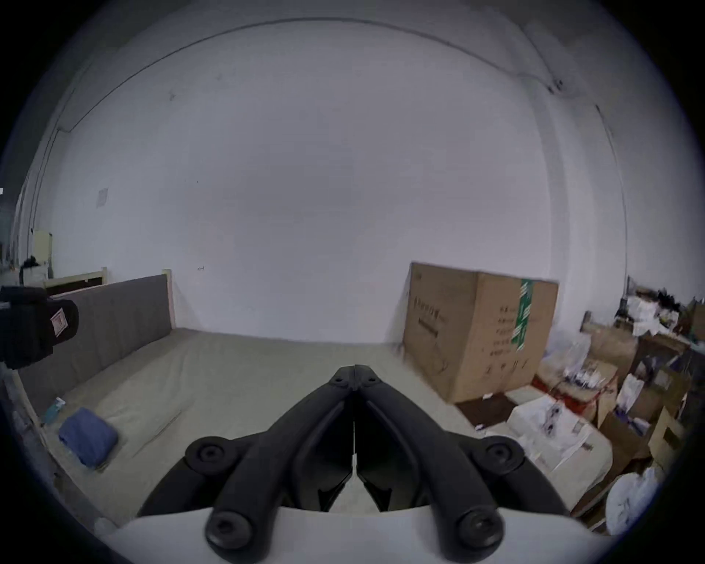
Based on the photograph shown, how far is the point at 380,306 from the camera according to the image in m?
1.19

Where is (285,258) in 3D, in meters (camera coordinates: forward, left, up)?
(1.093, 0.365, 0.130)

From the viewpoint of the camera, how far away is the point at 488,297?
1.950 ft

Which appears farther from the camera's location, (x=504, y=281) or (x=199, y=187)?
(x=199, y=187)

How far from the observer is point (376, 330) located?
1.21 metres

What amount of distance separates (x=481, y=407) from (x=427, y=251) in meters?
0.86

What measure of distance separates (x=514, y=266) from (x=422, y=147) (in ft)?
3.46

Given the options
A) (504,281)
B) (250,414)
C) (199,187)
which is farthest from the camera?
(199,187)

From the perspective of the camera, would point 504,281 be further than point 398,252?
No

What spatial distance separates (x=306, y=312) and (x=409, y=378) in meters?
0.65

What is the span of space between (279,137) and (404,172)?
2.502 feet

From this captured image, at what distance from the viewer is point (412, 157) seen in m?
1.06

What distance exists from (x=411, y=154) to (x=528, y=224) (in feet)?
3.48

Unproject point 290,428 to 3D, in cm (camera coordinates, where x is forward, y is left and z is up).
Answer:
(5.7, 2.1, -4.9)

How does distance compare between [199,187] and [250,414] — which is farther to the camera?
[199,187]

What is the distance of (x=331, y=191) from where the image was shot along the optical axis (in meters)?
1.06

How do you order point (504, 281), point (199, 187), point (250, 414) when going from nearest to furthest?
point (250, 414) → point (504, 281) → point (199, 187)

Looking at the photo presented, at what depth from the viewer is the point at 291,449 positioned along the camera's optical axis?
47 millimetres

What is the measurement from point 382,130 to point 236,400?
1502 millimetres

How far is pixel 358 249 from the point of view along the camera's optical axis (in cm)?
112.8

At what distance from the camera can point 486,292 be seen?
0.59 metres

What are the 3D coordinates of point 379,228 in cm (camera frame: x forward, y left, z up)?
(112.2, -15.1, 30.0)

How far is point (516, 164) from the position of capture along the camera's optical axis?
1103 mm
